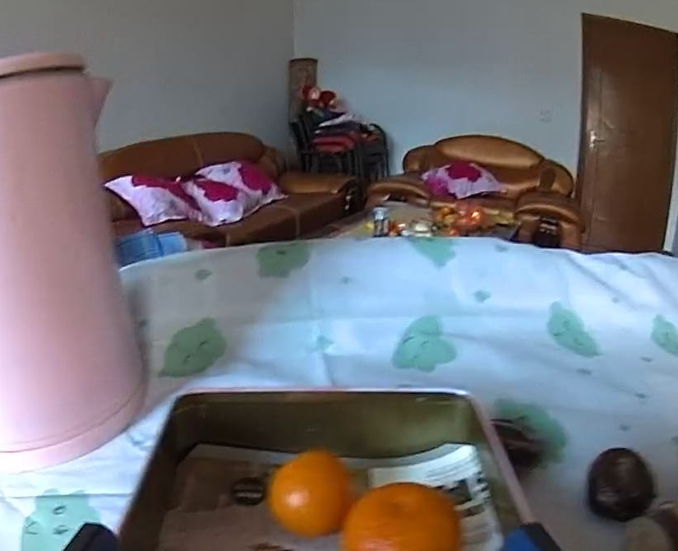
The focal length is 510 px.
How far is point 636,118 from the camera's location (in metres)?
3.630

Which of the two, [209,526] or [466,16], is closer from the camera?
[209,526]

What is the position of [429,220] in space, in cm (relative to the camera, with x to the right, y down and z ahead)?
(40.1, -25.2, 222.3)

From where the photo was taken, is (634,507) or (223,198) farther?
(223,198)

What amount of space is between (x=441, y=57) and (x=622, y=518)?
4.482 meters

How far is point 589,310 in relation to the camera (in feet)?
1.415

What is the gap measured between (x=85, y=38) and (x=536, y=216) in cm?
304.5

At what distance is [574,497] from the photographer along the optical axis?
0.223 meters

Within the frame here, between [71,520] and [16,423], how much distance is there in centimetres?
7.3

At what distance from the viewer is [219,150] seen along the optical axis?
3.324 meters

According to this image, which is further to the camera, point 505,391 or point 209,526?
point 505,391

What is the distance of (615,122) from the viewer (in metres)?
3.714

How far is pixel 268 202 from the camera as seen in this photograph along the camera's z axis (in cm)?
307.5

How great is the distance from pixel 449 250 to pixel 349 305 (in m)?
0.111

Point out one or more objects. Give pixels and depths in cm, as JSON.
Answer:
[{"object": "tin", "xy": [325, 408], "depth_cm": 23.9}, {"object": "table", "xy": [407, 321], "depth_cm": 40.1}]

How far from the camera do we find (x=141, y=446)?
26.3cm

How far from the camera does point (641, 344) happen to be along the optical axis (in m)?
0.408

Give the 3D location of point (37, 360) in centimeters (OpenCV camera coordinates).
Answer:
(-16.5, 3.9, 23.7)
